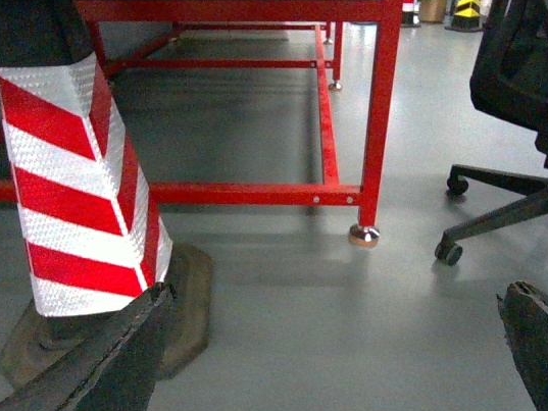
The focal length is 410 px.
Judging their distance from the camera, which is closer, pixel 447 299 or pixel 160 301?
pixel 160 301

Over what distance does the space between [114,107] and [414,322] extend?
2.273 ft

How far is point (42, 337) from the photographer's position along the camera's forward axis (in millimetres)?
749

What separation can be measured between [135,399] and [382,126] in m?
0.842

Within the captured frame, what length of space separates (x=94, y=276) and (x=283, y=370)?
0.363m

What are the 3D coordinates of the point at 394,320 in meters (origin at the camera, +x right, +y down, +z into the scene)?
(0.245, 0.235, 0.818)

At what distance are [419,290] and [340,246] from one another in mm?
225

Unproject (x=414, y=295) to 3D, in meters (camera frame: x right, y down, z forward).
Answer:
(0.307, 0.197, 0.876)

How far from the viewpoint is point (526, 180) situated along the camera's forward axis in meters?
1.011

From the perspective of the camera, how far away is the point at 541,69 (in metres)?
0.746

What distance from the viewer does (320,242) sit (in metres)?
1.042

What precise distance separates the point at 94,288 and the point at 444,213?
35.57 inches

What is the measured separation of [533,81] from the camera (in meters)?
0.761

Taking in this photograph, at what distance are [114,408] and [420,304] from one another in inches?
33.96

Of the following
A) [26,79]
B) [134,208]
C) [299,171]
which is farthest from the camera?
[299,171]

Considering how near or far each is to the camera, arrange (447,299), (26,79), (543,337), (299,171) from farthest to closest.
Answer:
(299,171)
(447,299)
(26,79)
(543,337)

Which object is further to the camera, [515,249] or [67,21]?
[515,249]

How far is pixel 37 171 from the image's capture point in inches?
24.36

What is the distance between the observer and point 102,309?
2.368 ft

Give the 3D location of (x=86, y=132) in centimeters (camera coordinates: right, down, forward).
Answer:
(-27.1, -10.7, 60.3)

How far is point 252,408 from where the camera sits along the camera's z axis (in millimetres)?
674

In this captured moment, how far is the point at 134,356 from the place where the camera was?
0.086 metres

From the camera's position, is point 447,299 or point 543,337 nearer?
point 543,337
